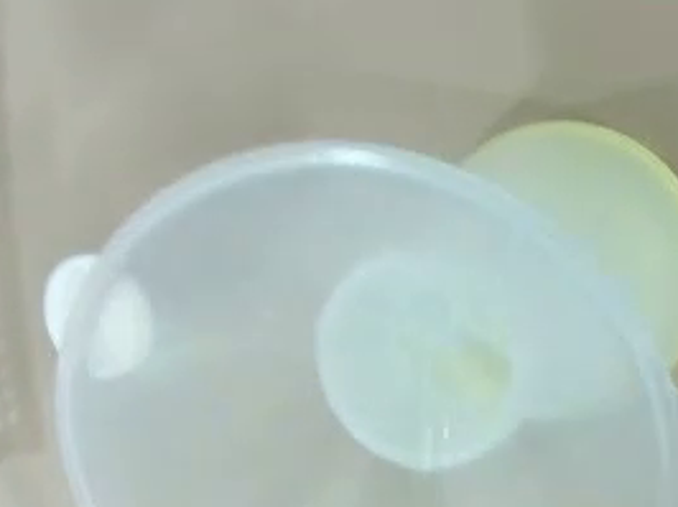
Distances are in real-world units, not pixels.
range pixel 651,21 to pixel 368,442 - 20.1 cm
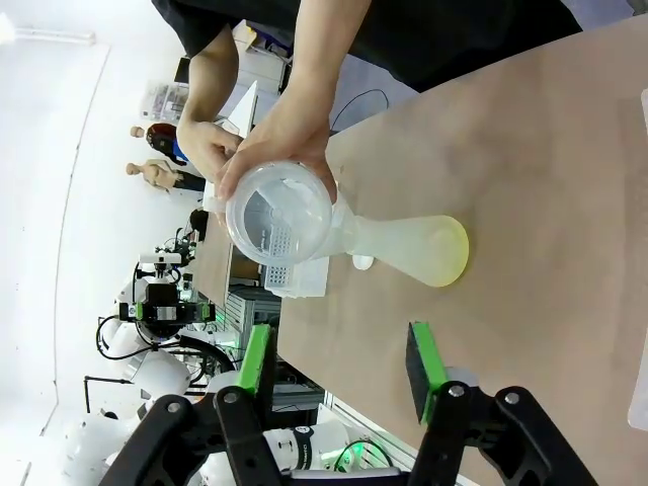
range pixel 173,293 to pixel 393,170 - 44.3 cm
